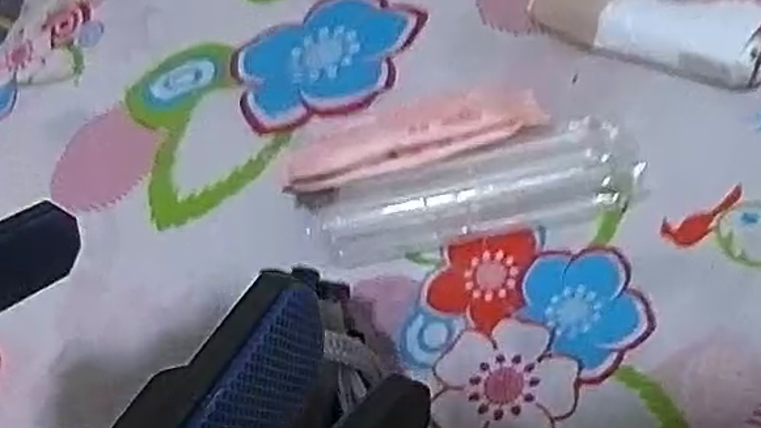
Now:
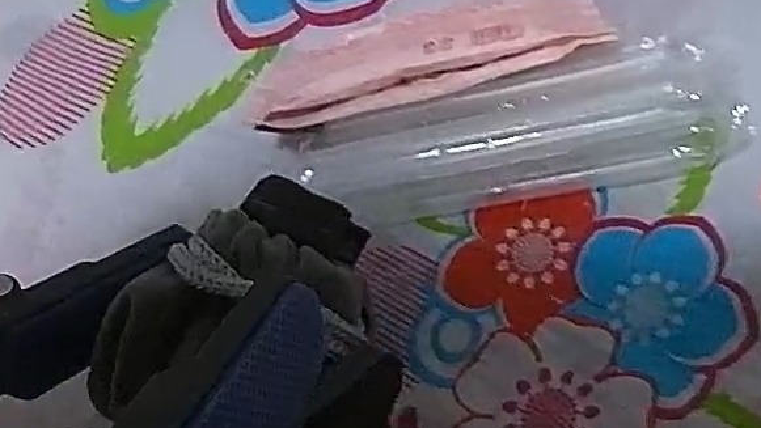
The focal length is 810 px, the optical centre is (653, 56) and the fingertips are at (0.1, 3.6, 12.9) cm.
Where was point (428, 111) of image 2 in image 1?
[412, 176]
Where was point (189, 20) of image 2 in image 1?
[216, 113]
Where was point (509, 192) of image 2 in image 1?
[472, 232]
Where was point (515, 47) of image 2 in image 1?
[475, 128]
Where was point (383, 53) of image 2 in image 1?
[376, 135]
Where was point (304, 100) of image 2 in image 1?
[317, 170]
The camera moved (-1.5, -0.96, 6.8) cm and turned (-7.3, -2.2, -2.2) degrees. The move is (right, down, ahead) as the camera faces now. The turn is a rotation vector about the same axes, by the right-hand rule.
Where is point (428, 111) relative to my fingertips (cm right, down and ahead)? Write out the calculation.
Match in image 1: (412, 176)
Lens distortion: too large to triangulate
Depth ≈ 18.7 cm
Right of the camera = (x − centre x) × depth / focal length = (428 − 653) × 18.7 / 810 = -5.2 cm
Down from the camera = (y − centre y) × depth / focal length = (111 − 56) × 18.7 / 810 = 1.3 cm
Offset = (right, down, depth) − fingertips = (-5.2, 1.3, 18.7) − (0.1, 3.6, 12.9) = (-5.3, -2.3, 5.8) cm
Would the fingertips close on that exact spot? no
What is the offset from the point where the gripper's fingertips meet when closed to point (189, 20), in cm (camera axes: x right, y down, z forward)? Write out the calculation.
Match in image 1: (216, 113)
Lens distortion: noticeable, but triangulation still works here
Without the rotation = (216, 113) rotated by (7.3, 2.2, 2.2) degrees = (255, -6)
Shift in x = 255 − 189 = 66 px
Pixels from centre = 255 − 653 = -398 px
Depth = (focal length × move right − pixels from centre × move ahead) / shift = (810 × (-1.5) − (-398) × 6.8) / 66 = (-1215 − (-2706.4)) / 66 = 1491.4 / 66 = 22.6 cm
Right of the camera ≈ -14.7 cm
Down from the camera ≈ -1.1 cm
Offset = (right, down, depth) − fingertips = (-14.7, -1.1, 22.6) − (0.1, 3.6, 12.9) = (-14.8, -4.7, 9.7) cm
Would the fingertips close on that exact spot? no
